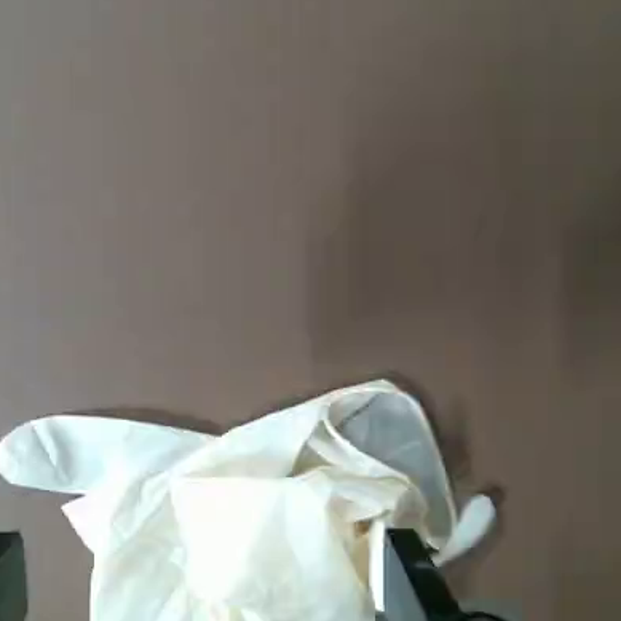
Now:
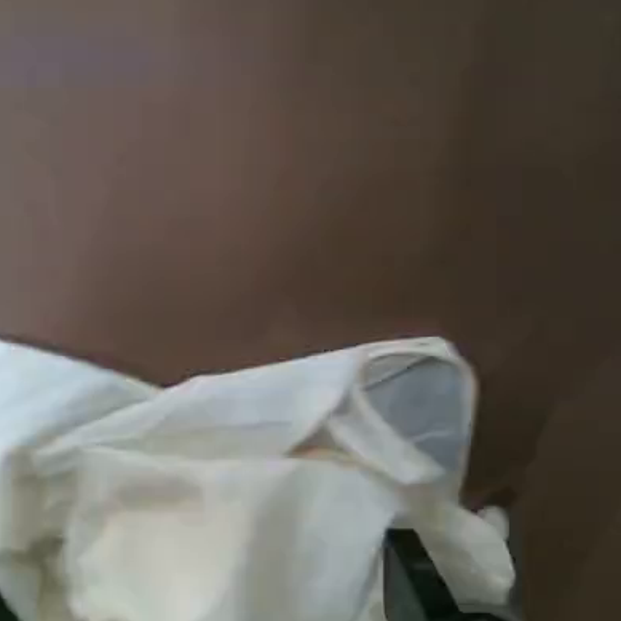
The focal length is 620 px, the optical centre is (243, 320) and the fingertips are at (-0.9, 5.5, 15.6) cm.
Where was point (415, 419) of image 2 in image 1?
[391, 435]
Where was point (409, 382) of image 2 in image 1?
[375, 410]
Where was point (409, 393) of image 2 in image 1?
[378, 418]
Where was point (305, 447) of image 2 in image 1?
[305, 466]
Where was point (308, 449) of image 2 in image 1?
[308, 467]
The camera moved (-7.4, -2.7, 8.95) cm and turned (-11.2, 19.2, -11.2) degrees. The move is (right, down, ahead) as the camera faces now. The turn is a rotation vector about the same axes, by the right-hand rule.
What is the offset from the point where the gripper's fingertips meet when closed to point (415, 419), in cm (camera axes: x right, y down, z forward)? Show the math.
Same point in image 1: (391, 435)
Lens distortion: small
Corrected for the turn = (391, 435) rotated by (11.2, -19.2, 11.2) degrees = (168, 317)
Shift in x = 168 - 415 = -247 px
Pixels from centre = 168 - 243 = -75 px
Depth = (focal length · move right - pixels from centre · move ahead) / shift = (620 · (-7.4) - (-75) · 8.95) / (-247) = (-4588 - (-671.25)) / (-247) = -3916.75 / (-247) = 15.9 cm
Right of the camera = (x - centre x) · depth / focal length = (415 - 243) · 15.9 / 620 = 4.4 cm
Down from the camera = (y - centre y) · depth / focal length = (419 - 320) · 15.9 / 620 = 2.5 cm
From the fingertips = (right, down, depth) - fingertips = (4.4, 2.5, 15.9) - (-0.9, 5.5, 15.6) = (5.3, -3.0, 0.3) cm
If I closed now, would that point be between the fingertips? no
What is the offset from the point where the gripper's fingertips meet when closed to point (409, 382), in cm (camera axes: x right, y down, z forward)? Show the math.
Same point in image 1: (375, 410)
Lens distortion: small
Corrected for the turn = (375, 410) rotated by (11.2, -19.2, 11.2) degrees = (158, 291)
Shift in x = 158 - 409 = -251 px
Pixels from centre = 158 - 243 = -85 px
Depth = (focal length · move right - pixels from centre · move ahead) / shift = (620 · (-7.4) - (-85) · 8.95) / (-251) = (-4588 - (-760.75)) / (-251) = -3827.25 / (-251) = 15.2 cm
Right of the camera = (x - centre x) · depth / focal length = (409 - 243) · 15.2 / 620 = 4.1 cm
Down from the camera = (y - centre y) · depth / focal length = (382 - 320) · 15.2 / 620 = 1.5 cm
From the fingertips = (right, down, depth) - fingertips = (4.1, 1.5, 15.2) - (-0.9, 5.5, 15.6) = (5.0, -4.0, -0.4) cm
If I closed now, would that point be between the fingertips? no
